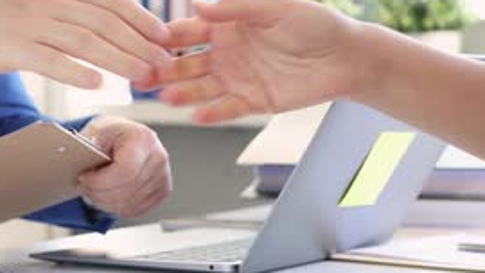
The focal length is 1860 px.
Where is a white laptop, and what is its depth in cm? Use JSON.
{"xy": [306, 209], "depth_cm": 138.7}
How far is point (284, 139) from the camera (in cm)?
173.1
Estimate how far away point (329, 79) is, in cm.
132.7
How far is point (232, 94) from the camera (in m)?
1.305
